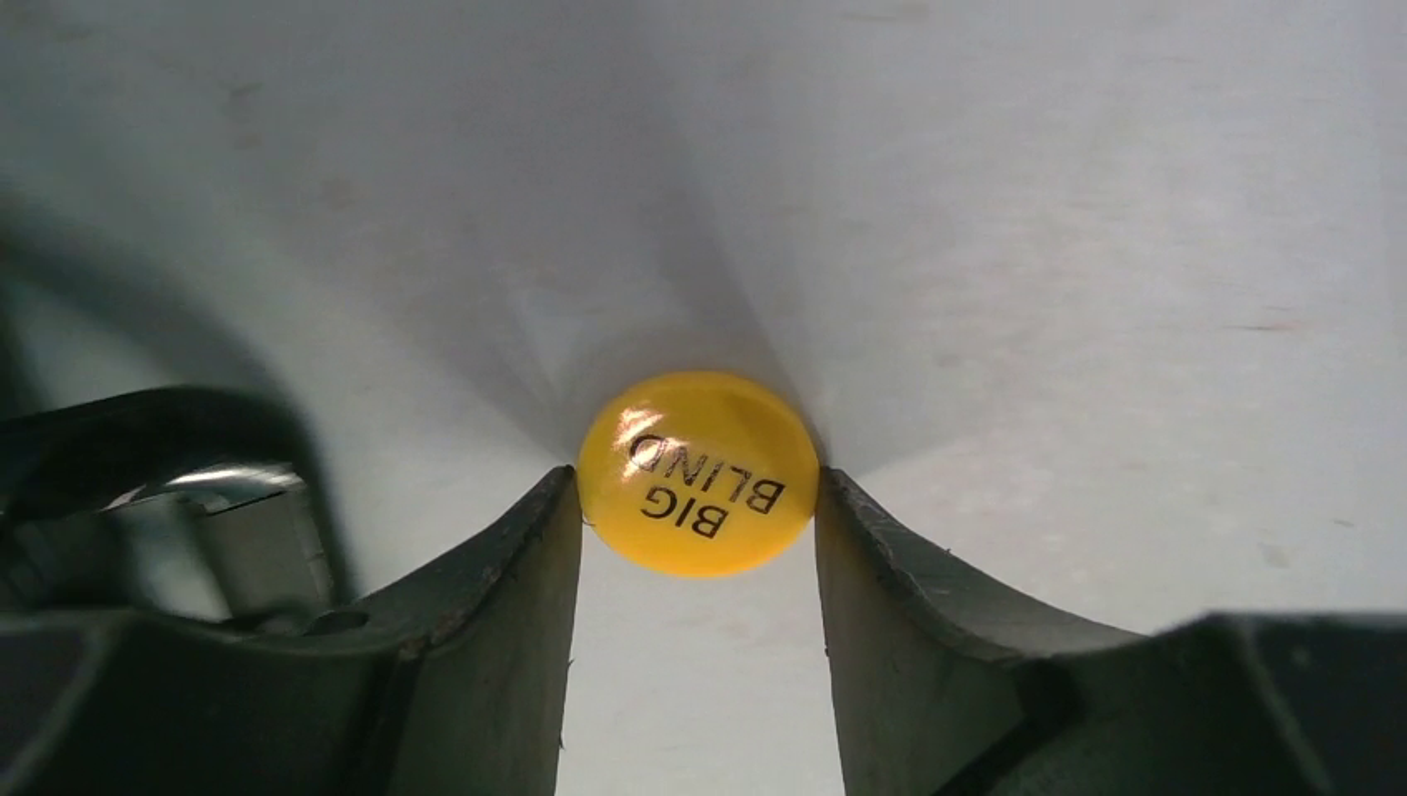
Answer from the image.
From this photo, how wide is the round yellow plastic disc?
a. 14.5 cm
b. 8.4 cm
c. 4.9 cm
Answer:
c.
